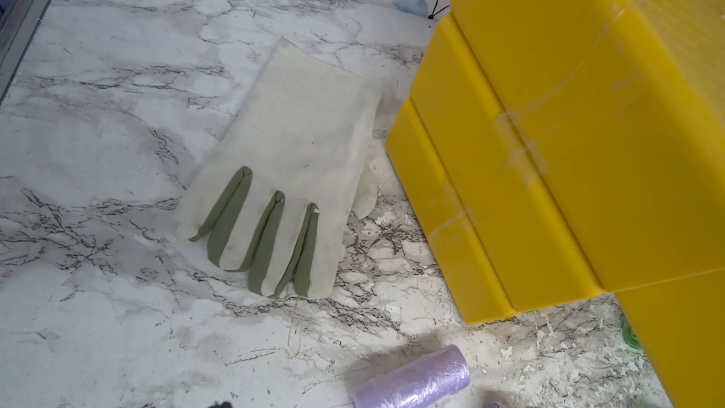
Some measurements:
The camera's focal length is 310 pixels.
the yellow drawer at column 539, row 263 depth estimate (m): 0.20
physical length of the yellow drawer at column 539, row 263 (m): 0.20
